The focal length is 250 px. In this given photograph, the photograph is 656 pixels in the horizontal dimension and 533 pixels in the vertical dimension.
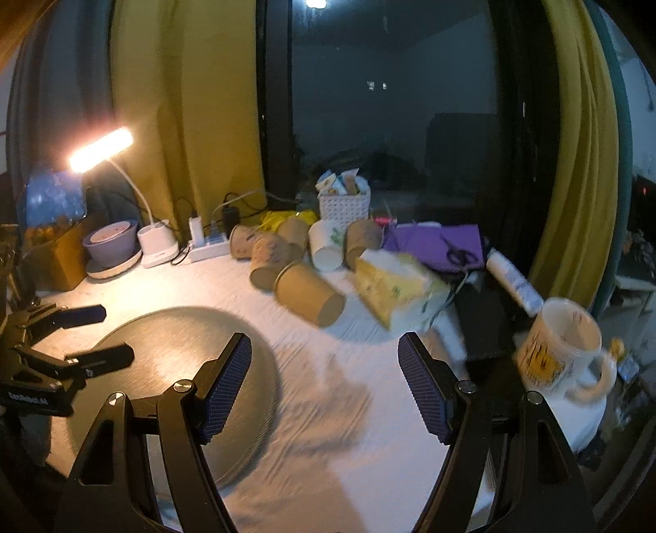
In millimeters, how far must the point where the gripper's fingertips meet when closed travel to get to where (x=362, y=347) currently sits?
181

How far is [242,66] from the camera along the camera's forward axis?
36.7 centimetres

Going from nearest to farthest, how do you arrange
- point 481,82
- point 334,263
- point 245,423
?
point 245,423 → point 334,263 → point 481,82

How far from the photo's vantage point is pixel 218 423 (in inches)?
2.78

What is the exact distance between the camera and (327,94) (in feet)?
1.711

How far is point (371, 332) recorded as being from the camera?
1.033 ft

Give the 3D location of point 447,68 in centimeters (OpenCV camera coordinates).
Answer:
(39.8, -64.9, 55.4)

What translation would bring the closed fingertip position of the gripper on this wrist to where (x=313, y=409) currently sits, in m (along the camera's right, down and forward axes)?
(-0.013, 0.103, 0.094)

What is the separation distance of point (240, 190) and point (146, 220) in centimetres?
26.8

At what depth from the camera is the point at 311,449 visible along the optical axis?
0.184 m

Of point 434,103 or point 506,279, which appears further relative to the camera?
point 434,103

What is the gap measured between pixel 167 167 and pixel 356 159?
1.581 ft

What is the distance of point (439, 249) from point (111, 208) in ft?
2.735

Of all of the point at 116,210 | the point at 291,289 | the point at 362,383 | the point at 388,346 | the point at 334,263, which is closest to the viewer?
the point at 362,383

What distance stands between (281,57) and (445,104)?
20.59 inches

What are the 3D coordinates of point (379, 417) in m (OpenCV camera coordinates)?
(0.053, 0.144, 0.210)

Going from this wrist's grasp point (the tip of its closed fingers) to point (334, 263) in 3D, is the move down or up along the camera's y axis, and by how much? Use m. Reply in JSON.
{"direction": "up", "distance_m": 0.045}

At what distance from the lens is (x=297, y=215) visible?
1.814 feet

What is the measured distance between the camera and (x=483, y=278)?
0.355m

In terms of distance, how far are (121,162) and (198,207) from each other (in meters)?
0.246

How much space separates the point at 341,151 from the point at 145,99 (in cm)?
50.9

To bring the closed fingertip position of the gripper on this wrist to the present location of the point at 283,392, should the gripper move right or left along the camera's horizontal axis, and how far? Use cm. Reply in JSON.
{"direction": "left", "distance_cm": 4.4}

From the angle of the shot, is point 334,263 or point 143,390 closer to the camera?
point 143,390

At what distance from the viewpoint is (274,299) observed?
389 millimetres

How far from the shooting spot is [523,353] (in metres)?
0.214

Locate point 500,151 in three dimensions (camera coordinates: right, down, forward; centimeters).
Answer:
(70.4, -46.6, 74.9)

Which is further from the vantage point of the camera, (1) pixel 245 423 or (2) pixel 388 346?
(2) pixel 388 346
